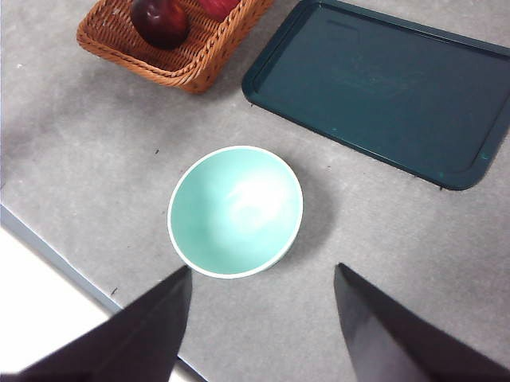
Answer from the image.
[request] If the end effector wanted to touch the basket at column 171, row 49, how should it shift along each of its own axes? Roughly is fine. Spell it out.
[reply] Left: eleven centimetres, up: seven centimetres and forward: thirty-nine centimetres
